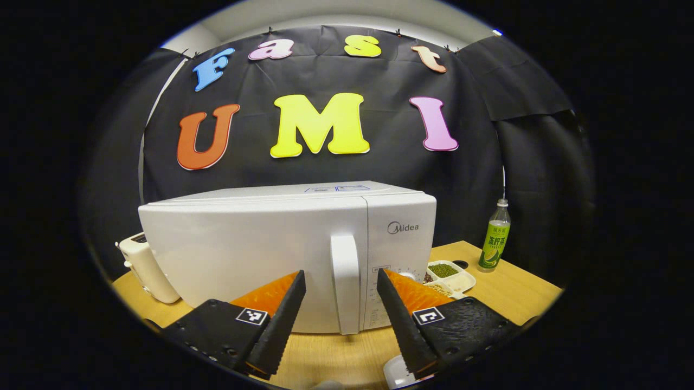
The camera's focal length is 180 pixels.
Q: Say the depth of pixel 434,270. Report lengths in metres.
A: 0.329m
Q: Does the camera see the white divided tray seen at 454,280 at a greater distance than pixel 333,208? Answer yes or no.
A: Yes
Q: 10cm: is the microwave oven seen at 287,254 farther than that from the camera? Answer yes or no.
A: Yes
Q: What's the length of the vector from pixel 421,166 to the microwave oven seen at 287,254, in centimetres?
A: 58.4cm
